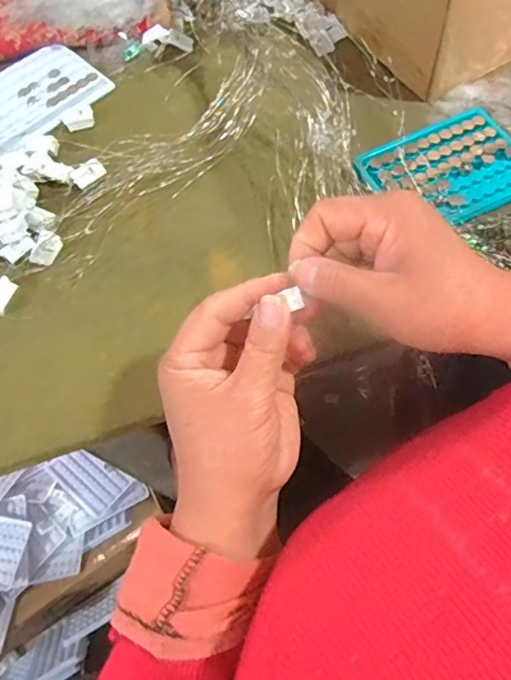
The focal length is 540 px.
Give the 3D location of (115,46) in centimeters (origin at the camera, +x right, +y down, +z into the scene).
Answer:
(-14.3, -30.2, 54.4)

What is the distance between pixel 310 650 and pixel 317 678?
0.042 ft

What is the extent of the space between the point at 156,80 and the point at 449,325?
16.66 inches

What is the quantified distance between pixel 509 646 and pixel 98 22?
0.611 meters

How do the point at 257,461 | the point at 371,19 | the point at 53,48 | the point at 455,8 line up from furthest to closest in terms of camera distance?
1. the point at 53,48
2. the point at 371,19
3. the point at 455,8
4. the point at 257,461

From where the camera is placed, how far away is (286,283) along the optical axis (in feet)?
0.967

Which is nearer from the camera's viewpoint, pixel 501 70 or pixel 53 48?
pixel 501 70

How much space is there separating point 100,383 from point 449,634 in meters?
0.292

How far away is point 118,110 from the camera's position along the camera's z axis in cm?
52.4

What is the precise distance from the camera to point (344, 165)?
16.59 inches

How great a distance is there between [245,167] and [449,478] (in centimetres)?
33.2

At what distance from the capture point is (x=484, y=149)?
43.4cm

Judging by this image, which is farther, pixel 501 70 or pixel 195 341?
pixel 501 70

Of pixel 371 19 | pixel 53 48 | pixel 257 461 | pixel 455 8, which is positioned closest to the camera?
pixel 257 461

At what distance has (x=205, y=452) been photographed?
0.287 meters

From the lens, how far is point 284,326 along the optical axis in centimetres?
28.8

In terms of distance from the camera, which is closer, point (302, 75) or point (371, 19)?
point (302, 75)

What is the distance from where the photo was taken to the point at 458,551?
211 mm

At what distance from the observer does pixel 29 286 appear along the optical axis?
0.445m

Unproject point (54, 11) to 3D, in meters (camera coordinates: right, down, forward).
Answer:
(-0.213, -0.350, 0.563)

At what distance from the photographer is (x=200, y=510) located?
0.958 ft

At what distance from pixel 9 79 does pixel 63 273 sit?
0.795ft

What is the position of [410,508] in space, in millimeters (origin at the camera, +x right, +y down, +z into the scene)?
(68, 73, 242)
